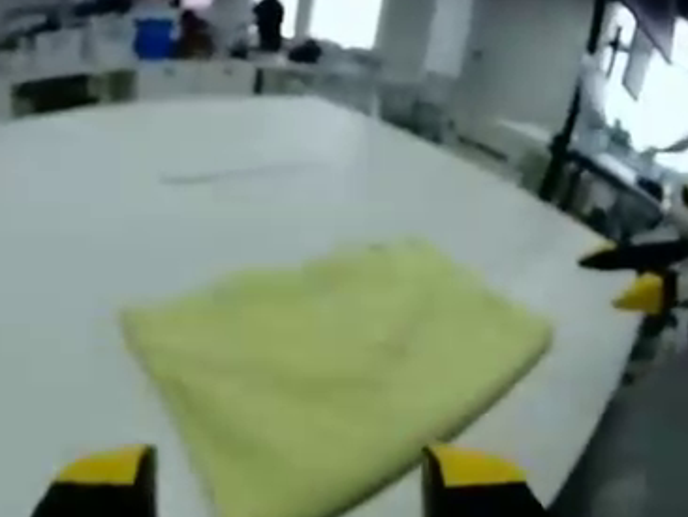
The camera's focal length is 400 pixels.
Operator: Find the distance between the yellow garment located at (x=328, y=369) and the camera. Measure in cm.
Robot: Approximately 29.2 centimetres.
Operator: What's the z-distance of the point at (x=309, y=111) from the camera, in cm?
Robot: Maybe 109.5 centimetres.
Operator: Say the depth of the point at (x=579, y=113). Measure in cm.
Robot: It's roughly 91.8 centimetres from the lens.
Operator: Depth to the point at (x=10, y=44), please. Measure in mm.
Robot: It's about 3715 millimetres away.
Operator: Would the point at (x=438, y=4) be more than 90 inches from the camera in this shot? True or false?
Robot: True
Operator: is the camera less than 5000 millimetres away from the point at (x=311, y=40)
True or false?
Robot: True
